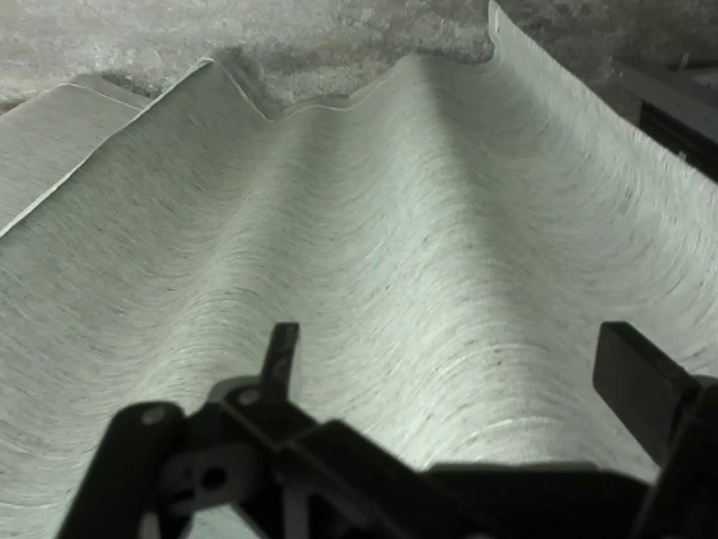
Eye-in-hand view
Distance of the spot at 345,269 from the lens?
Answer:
~58.7 centimeters
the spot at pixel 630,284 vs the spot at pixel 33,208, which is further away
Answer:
the spot at pixel 33,208
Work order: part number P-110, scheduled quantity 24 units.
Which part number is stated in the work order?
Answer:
The part number stated in the work order is P-110.
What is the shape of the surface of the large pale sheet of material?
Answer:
Its surface is wavy, with rounded ridges and troughs.
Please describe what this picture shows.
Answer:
The picture shows a pale, grey-green, finely streaked sheet of material with wavy folds lying before a mottled grey surface, with dark gripper parts in the foreground.
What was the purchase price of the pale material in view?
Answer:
The photo cannot show that.
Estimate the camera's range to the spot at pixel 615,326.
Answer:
~15.3 centimeters
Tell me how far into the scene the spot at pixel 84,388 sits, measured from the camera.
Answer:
~50.1 centimeters
